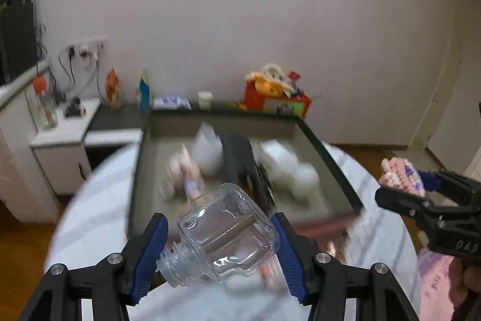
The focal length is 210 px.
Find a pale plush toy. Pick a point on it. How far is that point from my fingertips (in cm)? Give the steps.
Where the fingertips would meet: at (216, 217), depth: about 13.1 cm
Pale plush toy: at (270, 81), depth: about 93.8 cm
Forward = object depth - fingertip depth = 93.8 - 13.1 = 80.7 cm
Right of the fingertips: about 25.7 cm
Down from the fingertips: about -42.0 cm
Straight-line distance = sqrt(forward^2 + right^2 + down^2) = sqrt(80.7^2 + 25.7^2 + (-42.0)^2) = 94.5 cm
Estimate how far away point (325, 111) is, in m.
1.455
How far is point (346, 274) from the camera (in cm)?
5.9
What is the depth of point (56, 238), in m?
0.199
